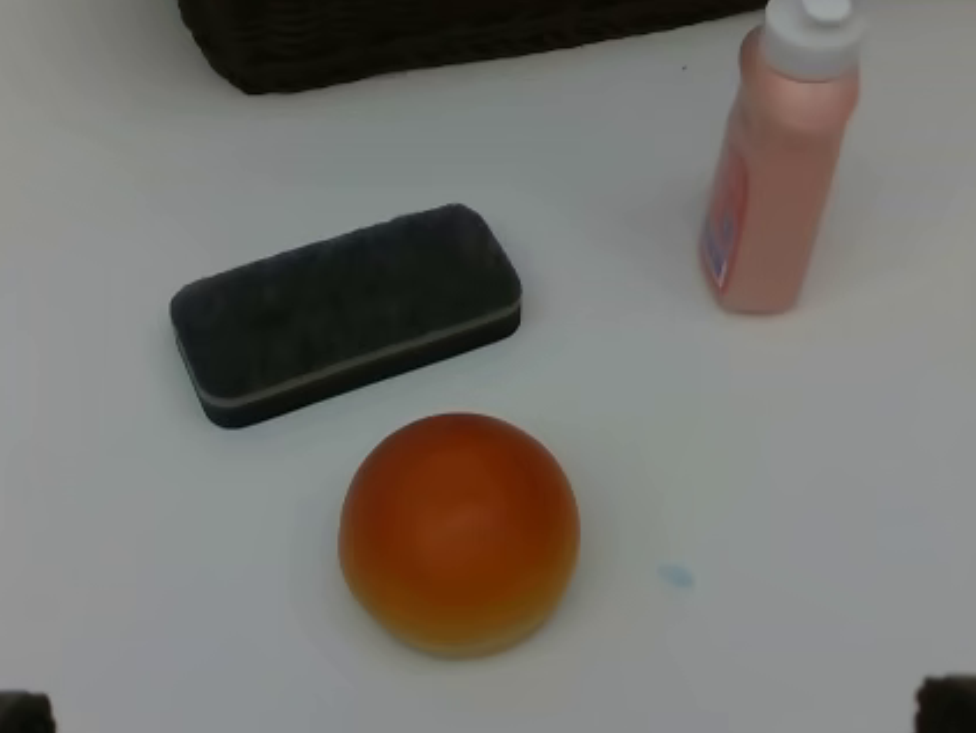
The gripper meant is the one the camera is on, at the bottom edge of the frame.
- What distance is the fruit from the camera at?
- I'd estimate 14.8 inches.
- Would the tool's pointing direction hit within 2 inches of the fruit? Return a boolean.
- false
